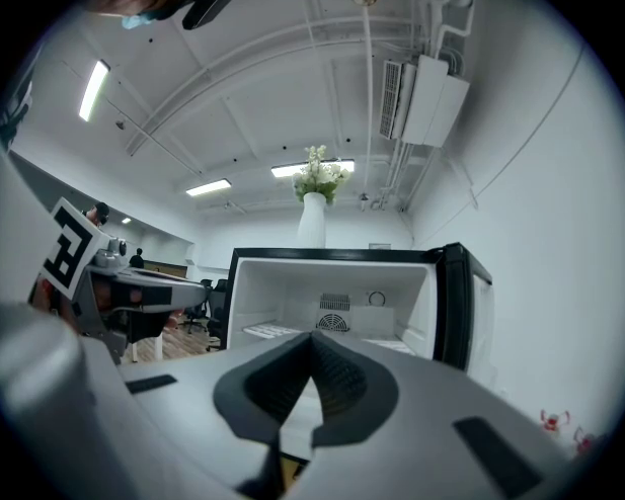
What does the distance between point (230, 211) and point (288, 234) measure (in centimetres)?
185.9

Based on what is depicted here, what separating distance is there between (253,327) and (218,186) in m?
3.015

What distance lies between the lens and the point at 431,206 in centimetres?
205.2

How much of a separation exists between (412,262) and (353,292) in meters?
0.230

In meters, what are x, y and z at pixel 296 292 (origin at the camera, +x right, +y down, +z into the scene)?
(-0.051, 0.131, 0.466)

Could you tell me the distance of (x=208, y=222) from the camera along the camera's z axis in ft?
13.547

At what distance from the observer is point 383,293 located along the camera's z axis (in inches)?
15.69

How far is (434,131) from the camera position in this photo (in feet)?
3.894

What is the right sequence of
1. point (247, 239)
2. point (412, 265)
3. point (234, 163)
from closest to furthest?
point (412, 265)
point (234, 163)
point (247, 239)

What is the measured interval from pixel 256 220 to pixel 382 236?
2959 millimetres

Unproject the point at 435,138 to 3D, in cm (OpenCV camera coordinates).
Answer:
(141.0, -130.6, 125.8)

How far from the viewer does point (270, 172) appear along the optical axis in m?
2.719

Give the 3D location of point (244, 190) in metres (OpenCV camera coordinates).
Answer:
(-1.543, -1.356, 3.213)

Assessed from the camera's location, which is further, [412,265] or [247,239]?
[247,239]

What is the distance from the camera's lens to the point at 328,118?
5.909 feet

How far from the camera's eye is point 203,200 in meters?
3.568

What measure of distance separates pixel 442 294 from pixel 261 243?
3571mm

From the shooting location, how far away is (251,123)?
6.227 ft

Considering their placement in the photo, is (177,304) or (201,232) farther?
(201,232)

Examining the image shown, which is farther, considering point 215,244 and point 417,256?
point 215,244

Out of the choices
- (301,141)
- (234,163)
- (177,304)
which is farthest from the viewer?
(234,163)

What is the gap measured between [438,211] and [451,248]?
242.4 centimetres

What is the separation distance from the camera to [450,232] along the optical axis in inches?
62.28
